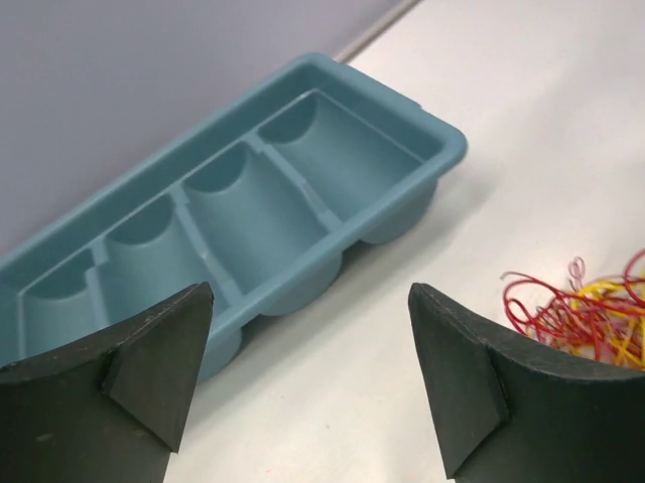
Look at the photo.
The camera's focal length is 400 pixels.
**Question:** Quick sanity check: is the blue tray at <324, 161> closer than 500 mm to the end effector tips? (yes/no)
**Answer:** Yes.

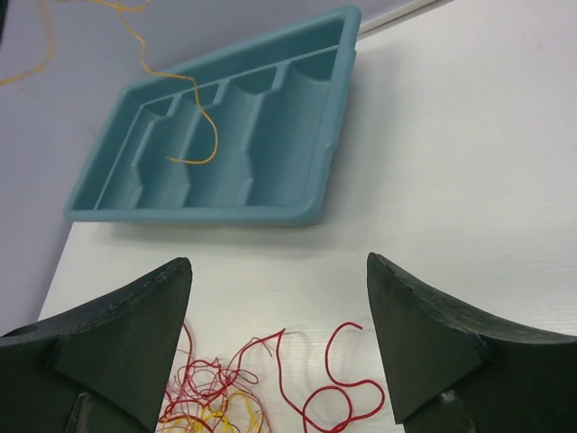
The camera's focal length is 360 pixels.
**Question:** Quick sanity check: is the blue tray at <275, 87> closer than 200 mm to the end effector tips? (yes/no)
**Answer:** No.

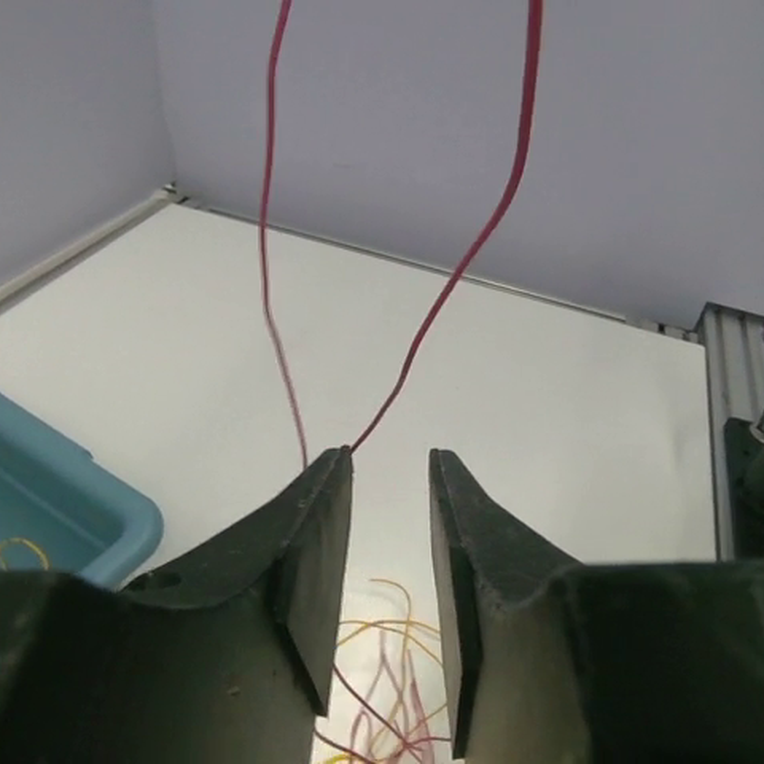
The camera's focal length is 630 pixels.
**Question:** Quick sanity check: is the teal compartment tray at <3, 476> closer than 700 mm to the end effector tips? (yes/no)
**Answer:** Yes.

